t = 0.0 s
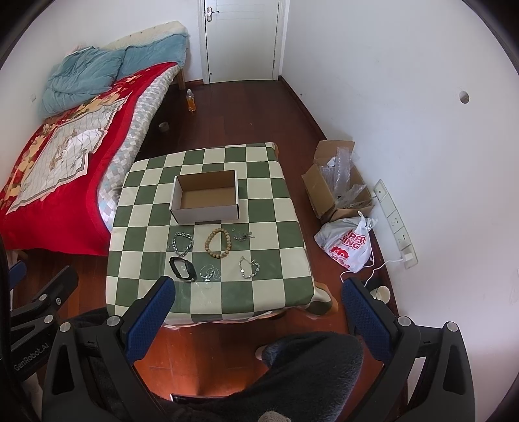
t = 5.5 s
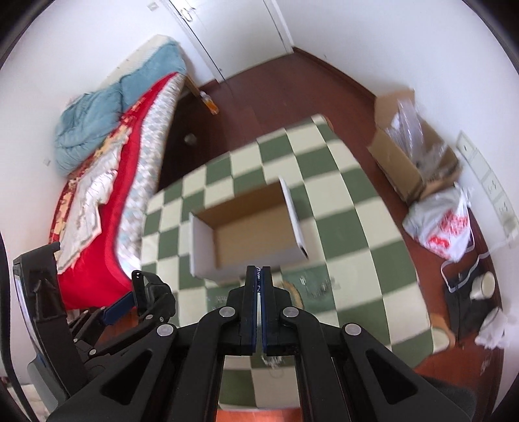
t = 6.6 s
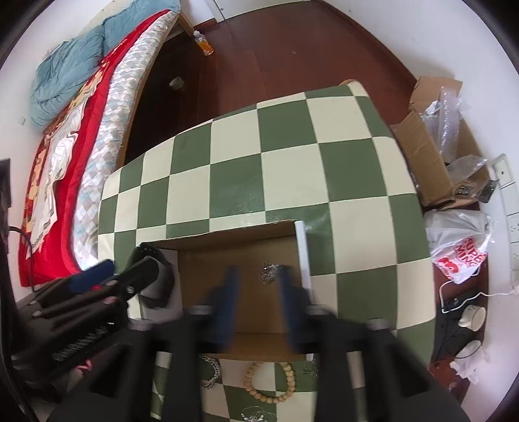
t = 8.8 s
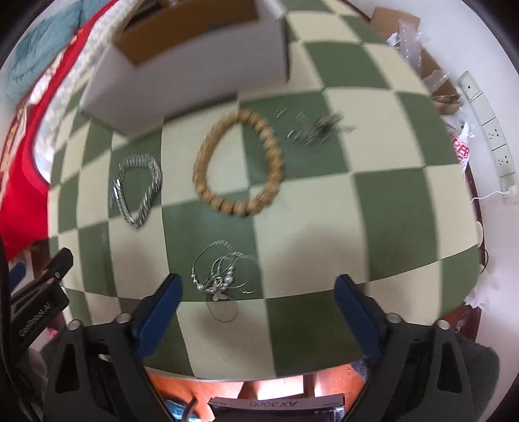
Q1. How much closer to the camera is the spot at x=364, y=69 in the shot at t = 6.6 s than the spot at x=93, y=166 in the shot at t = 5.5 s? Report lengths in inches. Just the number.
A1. 14.6

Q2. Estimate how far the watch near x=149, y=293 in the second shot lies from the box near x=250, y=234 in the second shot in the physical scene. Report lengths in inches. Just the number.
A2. 9.2

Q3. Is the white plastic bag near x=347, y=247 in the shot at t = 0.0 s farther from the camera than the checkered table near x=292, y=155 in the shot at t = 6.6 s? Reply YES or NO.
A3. YES

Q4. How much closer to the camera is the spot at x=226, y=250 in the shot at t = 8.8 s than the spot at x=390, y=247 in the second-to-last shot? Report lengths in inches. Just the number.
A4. 1.8

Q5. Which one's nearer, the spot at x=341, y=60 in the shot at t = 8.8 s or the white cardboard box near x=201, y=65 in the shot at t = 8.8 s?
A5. white cardboard box near x=201, y=65 in the shot at t = 8.8 s

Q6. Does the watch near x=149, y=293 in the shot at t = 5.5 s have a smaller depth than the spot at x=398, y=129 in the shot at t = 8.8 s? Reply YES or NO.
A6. NO

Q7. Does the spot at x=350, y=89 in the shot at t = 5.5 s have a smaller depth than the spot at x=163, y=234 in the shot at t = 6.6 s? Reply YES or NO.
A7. NO

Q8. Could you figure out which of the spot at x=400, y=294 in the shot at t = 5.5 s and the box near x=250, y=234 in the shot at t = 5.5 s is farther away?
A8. box near x=250, y=234 in the shot at t = 5.5 s

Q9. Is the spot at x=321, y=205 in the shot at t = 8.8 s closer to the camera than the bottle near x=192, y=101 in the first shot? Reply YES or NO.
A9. YES

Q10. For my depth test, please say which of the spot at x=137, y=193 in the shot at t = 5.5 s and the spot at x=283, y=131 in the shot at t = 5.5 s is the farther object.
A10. spot at x=137, y=193 in the shot at t = 5.5 s

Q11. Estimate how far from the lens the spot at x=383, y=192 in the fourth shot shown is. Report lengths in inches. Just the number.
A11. 4.9

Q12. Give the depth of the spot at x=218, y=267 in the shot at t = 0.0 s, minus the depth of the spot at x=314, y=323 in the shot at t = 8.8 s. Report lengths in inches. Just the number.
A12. 13.7

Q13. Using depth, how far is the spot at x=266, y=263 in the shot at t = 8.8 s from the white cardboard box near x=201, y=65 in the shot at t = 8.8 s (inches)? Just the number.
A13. 5.9

